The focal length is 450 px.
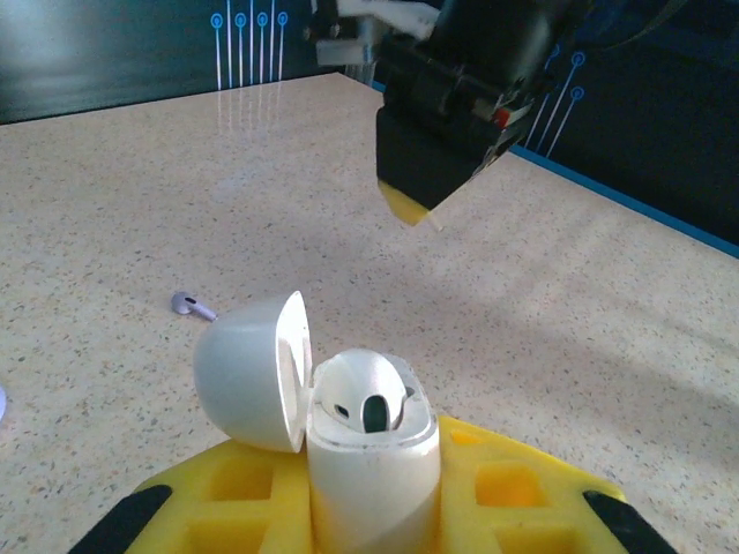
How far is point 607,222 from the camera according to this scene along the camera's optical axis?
0.527 meters

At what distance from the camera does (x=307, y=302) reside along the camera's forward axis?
1.100 ft

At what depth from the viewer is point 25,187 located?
0.377m

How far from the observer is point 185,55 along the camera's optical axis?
55.8 cm

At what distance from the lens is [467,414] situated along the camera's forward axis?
0.933 feet

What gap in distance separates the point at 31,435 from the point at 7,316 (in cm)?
9.3

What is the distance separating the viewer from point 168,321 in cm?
29.8

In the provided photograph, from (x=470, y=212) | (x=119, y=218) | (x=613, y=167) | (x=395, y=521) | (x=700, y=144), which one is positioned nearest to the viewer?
(x=395, y=521)

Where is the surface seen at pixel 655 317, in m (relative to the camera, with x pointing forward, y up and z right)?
(0.400, -0.037, 0.257)

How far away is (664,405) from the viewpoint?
320 mm

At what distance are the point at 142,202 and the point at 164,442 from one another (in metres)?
0.235

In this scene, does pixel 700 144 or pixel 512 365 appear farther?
pixel 700 144

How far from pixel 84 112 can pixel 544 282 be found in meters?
0.526

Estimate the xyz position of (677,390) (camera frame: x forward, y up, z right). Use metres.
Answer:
(0.335, -0.086, 0.232)

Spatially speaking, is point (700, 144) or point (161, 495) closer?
point (161, 495)

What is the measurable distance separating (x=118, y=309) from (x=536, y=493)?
30.2 cm

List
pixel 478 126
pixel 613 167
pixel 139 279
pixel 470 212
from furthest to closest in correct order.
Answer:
pixel 613 167 > pixel 470 212 > pixel 139 279 > pixel 478 126

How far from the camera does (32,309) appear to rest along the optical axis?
28.4cm

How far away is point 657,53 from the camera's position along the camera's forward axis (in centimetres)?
53.8

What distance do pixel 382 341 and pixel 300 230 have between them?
140 mm

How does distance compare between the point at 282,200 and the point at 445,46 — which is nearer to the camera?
the point at 445,46

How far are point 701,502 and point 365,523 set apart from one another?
0.305 metres

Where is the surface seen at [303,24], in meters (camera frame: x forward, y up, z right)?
(0.670, 0.378, -0.100)
